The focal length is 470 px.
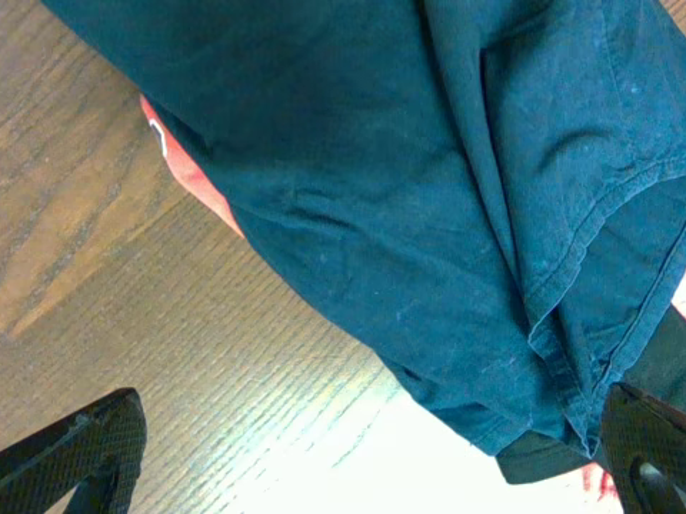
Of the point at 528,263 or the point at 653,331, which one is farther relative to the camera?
the point at 653,331

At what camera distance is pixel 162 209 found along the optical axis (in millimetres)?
252

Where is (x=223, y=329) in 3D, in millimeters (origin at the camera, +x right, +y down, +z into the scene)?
(-64, 39, 253)

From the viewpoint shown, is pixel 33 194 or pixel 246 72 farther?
pixel 33 194

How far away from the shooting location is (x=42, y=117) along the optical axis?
250 millimetres

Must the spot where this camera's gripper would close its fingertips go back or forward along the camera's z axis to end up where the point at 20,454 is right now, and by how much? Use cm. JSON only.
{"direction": "back", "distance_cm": 2.4}

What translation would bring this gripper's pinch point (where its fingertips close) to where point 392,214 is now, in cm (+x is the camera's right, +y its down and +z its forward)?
(1.9, -5.5, 12.6)

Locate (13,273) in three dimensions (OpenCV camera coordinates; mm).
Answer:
(-171, 9, 249)

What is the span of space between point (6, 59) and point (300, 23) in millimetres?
157

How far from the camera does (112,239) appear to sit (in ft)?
0.824

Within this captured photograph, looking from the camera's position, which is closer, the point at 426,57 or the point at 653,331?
the point at 426,57

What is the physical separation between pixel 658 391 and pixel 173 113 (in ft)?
0.960

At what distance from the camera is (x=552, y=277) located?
0.203 m

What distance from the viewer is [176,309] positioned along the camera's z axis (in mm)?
252

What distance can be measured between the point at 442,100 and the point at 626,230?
0.414 ft

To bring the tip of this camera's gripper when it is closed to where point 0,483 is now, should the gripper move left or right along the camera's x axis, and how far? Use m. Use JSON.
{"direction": "left", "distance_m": 0.051}

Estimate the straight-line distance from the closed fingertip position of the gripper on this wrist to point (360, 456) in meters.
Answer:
0.178

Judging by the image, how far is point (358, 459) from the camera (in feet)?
0.838

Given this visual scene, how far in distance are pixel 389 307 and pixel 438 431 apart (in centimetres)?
8.5

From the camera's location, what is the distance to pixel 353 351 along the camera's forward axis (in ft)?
0.839

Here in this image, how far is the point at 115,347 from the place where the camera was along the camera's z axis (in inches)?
9.86

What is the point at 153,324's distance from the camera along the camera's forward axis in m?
0.252

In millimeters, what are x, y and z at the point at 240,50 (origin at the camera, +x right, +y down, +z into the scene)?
(-49, -99, 224)

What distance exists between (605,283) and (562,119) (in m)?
0.091

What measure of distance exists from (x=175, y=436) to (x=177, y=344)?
49 mm
